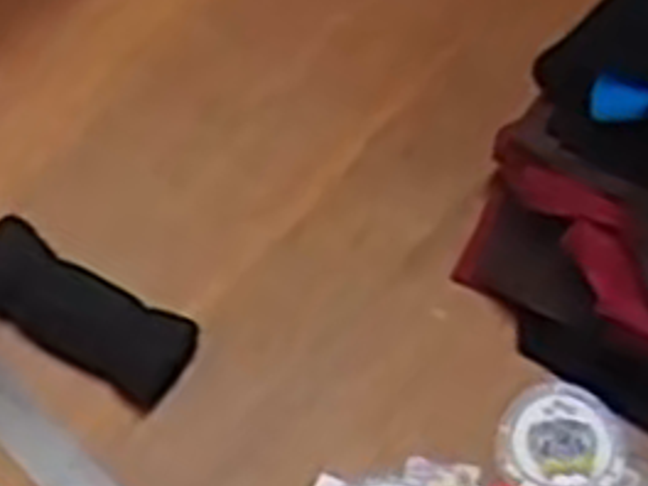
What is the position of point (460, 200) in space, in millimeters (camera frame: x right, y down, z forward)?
(75, -24, 917)

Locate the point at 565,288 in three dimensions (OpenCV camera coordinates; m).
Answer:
(0.121, 0.023, 0.837)

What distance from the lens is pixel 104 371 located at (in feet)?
2.79

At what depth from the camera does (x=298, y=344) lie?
34.00 inches

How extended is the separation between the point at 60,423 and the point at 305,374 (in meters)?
0.13

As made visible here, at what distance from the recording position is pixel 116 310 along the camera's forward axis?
2.816ft

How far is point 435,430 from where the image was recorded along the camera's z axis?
0.85 m

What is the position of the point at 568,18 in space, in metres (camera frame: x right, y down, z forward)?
(0.145, -0.133, 0.990)

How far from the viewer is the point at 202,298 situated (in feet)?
2.85

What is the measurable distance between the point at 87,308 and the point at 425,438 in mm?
186

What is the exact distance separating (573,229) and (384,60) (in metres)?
0.19

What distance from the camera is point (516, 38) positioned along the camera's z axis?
981mm

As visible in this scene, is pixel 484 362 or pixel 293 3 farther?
pixel 293 3

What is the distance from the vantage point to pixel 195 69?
3.117 feet

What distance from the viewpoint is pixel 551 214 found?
82.0 centimetres

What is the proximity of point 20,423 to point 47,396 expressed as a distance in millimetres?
20

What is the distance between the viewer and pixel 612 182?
2.601ft

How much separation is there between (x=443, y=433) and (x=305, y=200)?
0.494 ft

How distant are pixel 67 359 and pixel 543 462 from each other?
0.817ft

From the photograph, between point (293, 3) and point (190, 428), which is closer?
point (190, 428)
